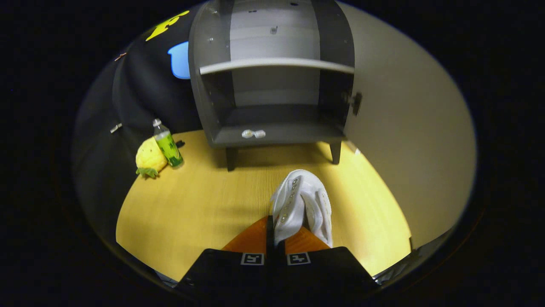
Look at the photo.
[INFO] pixel (311, 150) z distance from camera (centimetres): 50.1
[INFO] the small pale catch located at (250, 134)-the grey shoe cabinet located at (272, 85) closer to camera: small pale catch
[INFO] estimated depth of the yellow wooden floor located at (204, 204) (centimetres): 32.2
[INFO] farther of the pale shelf located at (277, 63) and the green-labelled bottle located at (167, 145): green-labelled bottle
[INFO] pixel (179, 82) depth (from camera) (centimetres): 44.5
